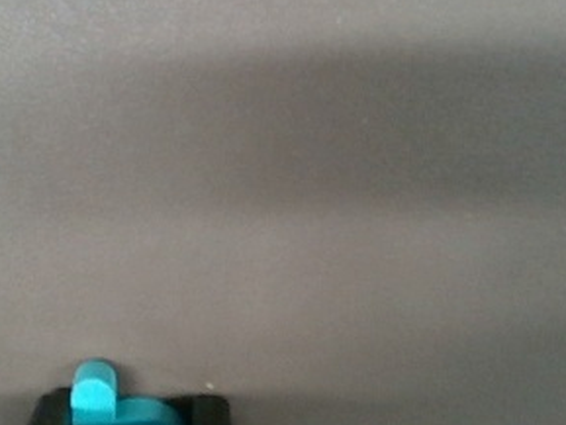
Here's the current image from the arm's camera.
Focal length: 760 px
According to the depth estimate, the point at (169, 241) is 14.8 cm from the camera.
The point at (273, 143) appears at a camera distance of 14.4 cm.
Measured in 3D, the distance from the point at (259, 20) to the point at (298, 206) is 3.6 cm.
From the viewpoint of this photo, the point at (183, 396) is 15.7 cm away.
